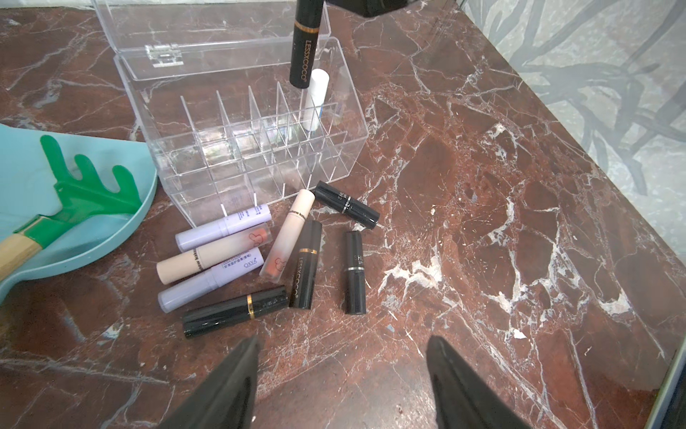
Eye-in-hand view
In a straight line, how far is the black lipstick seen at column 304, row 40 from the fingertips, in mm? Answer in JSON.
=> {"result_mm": 209}
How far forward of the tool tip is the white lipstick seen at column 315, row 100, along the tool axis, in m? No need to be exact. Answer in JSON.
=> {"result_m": 0.23}
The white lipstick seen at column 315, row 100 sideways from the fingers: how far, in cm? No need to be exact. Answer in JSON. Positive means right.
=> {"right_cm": -3}
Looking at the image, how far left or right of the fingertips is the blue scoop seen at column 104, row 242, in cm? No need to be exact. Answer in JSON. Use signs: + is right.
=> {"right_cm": -18}
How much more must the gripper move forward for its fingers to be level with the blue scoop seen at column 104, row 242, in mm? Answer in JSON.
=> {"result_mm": 90}
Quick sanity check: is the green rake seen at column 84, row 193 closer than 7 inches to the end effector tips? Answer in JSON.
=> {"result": false}
